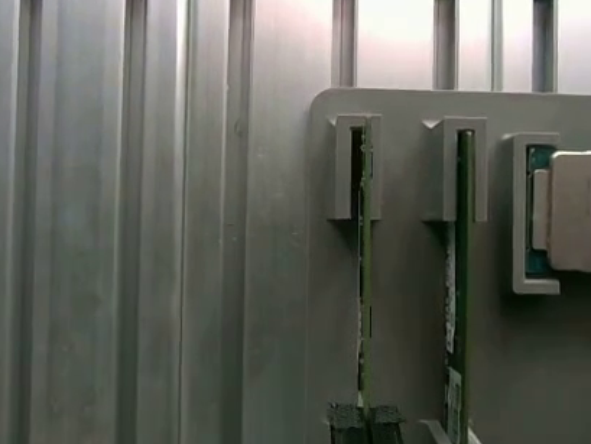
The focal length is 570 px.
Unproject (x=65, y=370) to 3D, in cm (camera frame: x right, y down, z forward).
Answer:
(-8.6, 5.6, 22.0)

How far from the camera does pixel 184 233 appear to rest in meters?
0.220

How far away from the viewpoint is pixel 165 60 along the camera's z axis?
22.0cm

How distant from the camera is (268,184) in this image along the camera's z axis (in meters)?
0.217

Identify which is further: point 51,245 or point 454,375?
point 51,245

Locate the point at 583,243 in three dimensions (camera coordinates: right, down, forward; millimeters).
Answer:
(102, 8, 195)

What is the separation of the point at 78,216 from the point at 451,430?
157 mm

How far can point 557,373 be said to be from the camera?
0.210 metres

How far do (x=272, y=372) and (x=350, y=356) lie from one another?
0.099ft

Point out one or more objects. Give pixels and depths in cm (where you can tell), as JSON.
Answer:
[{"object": "ram", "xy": [364, 275]}, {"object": "grey holder", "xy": [570, 391], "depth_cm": 21.0}]

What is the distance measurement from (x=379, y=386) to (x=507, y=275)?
0.207ft

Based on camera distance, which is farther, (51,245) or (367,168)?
(51,245)

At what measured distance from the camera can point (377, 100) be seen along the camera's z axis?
0.212m

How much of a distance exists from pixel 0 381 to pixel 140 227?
3.03 inches

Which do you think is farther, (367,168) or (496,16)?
(496,16)

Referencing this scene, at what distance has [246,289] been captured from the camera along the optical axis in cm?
21.8

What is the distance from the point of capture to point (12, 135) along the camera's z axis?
8.68 inches

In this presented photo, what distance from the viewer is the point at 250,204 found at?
0.713 ft
